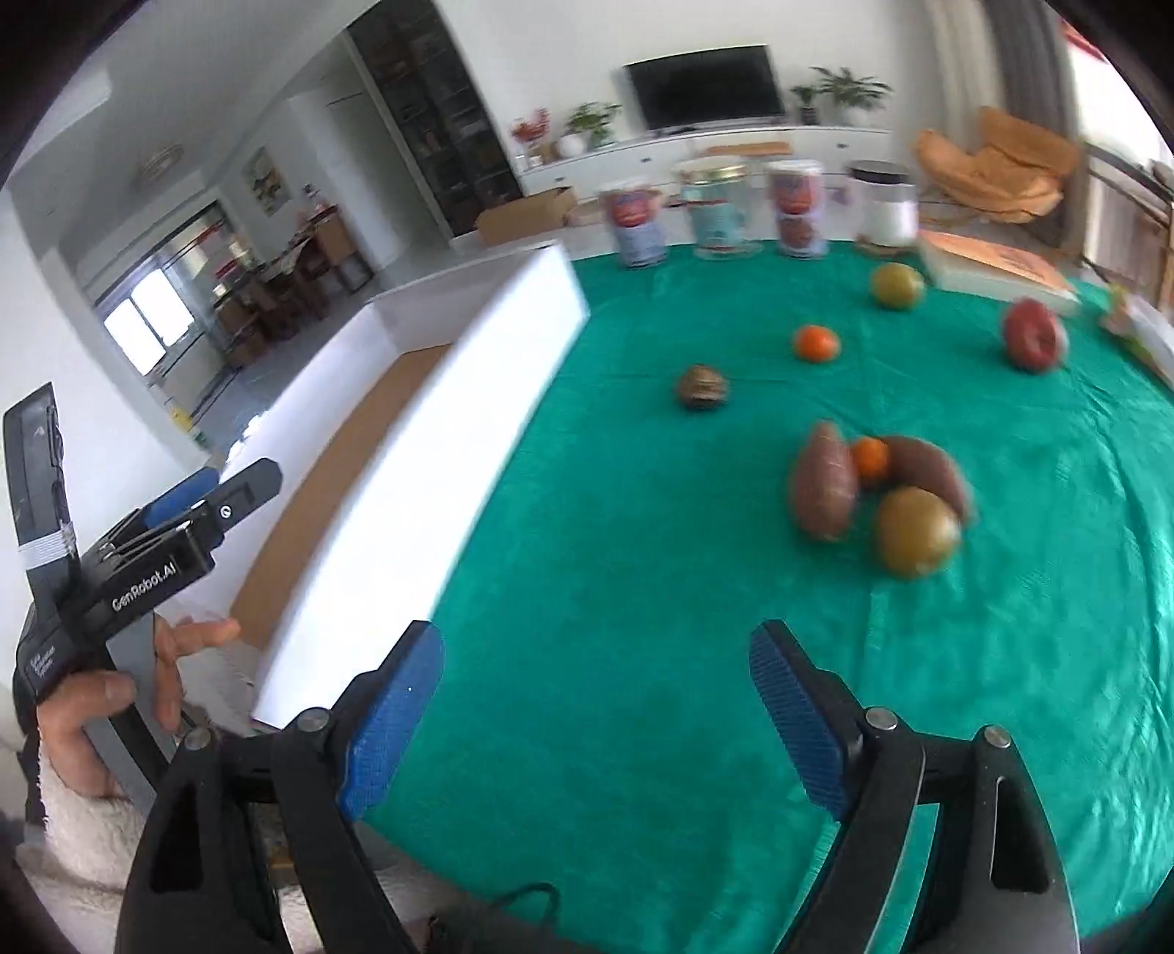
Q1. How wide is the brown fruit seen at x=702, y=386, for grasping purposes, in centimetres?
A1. 4.0 centimetres

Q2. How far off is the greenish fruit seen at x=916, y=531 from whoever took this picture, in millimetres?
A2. 184 millimetres

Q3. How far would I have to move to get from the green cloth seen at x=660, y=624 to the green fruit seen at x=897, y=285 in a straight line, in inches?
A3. 15.1 inches

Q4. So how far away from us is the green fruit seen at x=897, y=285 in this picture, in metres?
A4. 0.323 metres

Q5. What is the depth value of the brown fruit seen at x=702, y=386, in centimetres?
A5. 32.1 centimetres

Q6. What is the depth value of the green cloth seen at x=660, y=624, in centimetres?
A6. 24.2 centimetres

